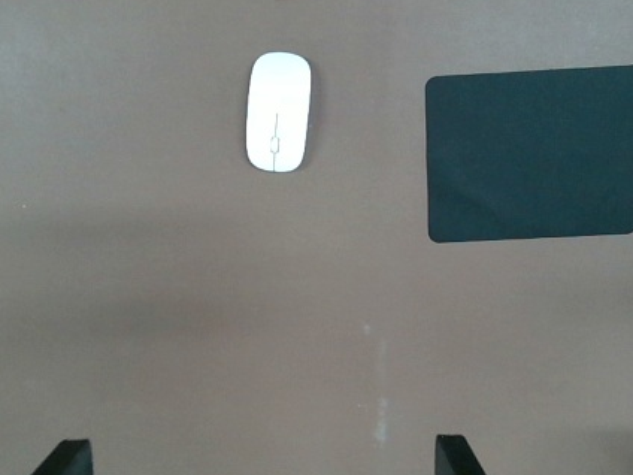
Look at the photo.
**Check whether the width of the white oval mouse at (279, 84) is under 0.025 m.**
No.

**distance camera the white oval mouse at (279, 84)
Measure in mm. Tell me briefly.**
The white oval mouse at (279, 84) is at a depth of 551 mm.

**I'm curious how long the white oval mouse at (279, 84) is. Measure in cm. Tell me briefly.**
The maximum extent of the white oval mouse at (279, 84) is roughly 11.2 cm.

